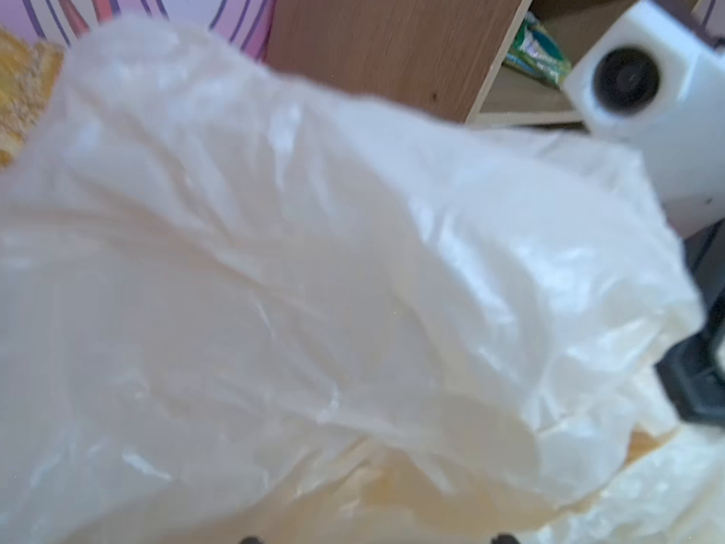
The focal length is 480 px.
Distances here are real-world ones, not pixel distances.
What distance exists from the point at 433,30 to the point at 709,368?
12.99 inches

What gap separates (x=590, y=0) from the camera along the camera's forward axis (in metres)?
0.569

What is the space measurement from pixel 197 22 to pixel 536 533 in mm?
518

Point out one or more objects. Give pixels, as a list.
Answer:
- film (281, 317)

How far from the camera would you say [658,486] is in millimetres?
99

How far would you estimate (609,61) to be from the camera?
0.163m

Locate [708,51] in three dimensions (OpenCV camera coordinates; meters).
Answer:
(0.114, -0.067, 0.156)

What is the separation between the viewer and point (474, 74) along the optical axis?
0.353 metres

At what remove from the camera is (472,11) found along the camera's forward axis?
0.344m

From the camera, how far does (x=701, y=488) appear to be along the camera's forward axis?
0.102 metres

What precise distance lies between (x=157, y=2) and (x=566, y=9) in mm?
463

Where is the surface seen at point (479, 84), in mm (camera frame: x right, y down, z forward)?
(86, -127, 352)

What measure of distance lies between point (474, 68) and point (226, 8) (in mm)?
281

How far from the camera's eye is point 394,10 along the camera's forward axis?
0.396 metres

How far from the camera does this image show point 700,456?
102 mm
